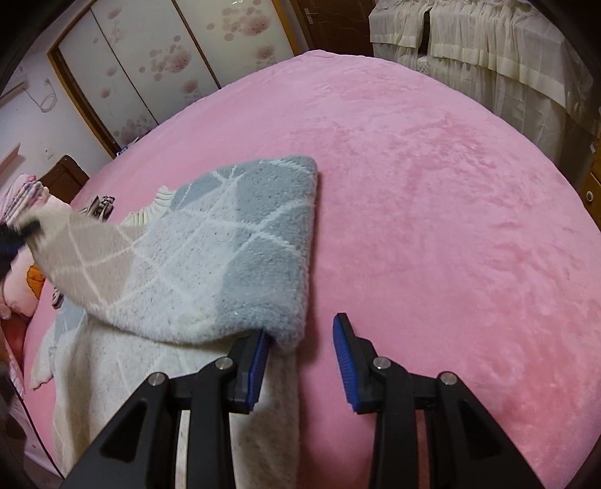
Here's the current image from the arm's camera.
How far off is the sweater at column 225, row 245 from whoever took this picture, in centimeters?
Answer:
16.4
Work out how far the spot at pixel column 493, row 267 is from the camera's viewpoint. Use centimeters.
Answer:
10.2
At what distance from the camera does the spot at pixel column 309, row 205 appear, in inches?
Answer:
6.3
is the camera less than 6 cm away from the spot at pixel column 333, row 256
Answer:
No.
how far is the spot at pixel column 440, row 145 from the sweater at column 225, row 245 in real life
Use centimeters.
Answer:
21.6
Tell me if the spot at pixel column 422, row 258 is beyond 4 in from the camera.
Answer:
Yes.
